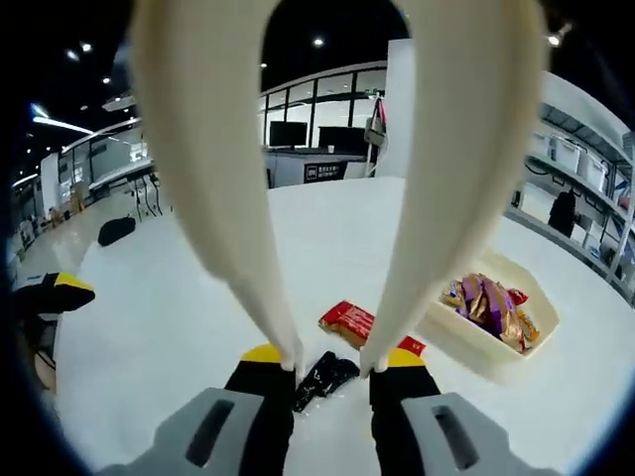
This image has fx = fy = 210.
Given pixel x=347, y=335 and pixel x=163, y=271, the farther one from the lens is pixel x=163, y=271.
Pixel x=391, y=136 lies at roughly 2.16 m from the camera.
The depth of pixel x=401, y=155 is 2.20 m.
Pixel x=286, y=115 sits 3.81 m from the camera.
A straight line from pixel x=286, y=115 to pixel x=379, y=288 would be 4.76 m long.
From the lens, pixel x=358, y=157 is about 2.26 m away.
